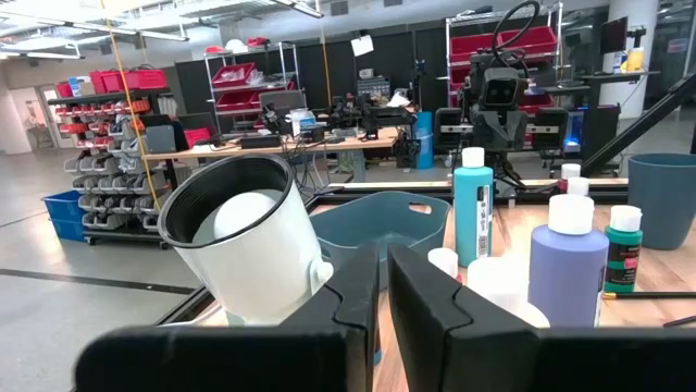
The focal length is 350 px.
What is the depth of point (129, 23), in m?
4.95
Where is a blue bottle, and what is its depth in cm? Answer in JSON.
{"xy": [472, 180], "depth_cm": 45.1}
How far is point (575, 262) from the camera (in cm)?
25.9
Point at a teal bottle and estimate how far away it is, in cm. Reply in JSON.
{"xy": [624, 234], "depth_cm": 38.2}
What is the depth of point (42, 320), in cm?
199.9
